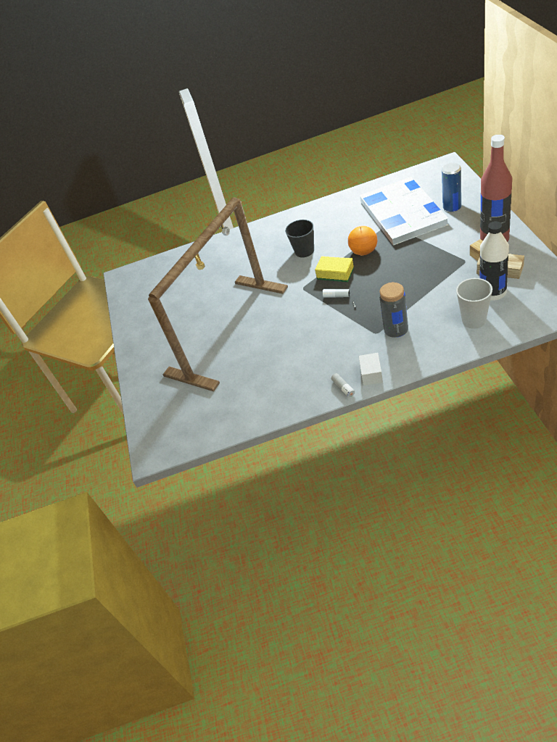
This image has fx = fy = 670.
What's the depth of the jar at [394, 309] in this frame?
Answer:
about 1.59 metres
Tell me how far it is between the jar at [394, 309] and the bottle at [496, 190].
Answer:
about 0.42 metres
How much distance separates the camera from the battery at [342, 385]?
Answer:
about 1.58 metres
Give the depth of point [194, 616] relative to the camera.
Answer:
about 2.27 metres
Along the viewing direction, how far away is the bottle at [496, 190]?
Answer:
about 1.68 metres
Distance, the sponge at [334, 269] to the battery at [342, 385]?
Answer:
about 0.40 metres
How far are point [17, 219] and point [401, 292] from each other?
Answer:
about 3.14 metres
How far away from the viewer does the sponge at [334, 269] sit?
Answer:
about 1.83 metres
